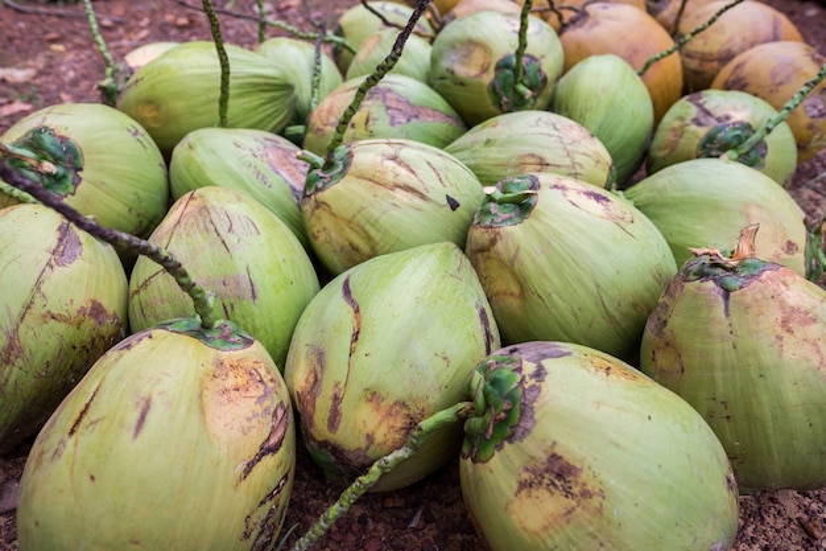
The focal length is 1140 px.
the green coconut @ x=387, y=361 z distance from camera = 91.1 cm
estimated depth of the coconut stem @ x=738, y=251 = 93.2 cm
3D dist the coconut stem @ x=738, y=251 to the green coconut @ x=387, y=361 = 30.1 cm
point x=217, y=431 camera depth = 85.6 cm
